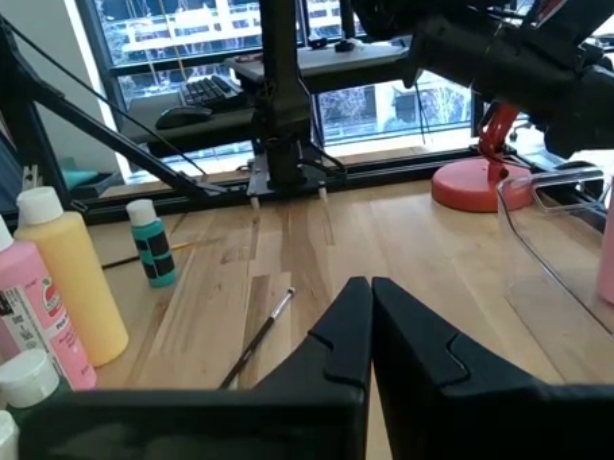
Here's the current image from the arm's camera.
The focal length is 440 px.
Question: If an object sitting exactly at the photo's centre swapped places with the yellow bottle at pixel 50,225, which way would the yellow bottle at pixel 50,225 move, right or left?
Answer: right

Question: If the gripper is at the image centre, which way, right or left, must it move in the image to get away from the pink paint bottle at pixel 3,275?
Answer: right

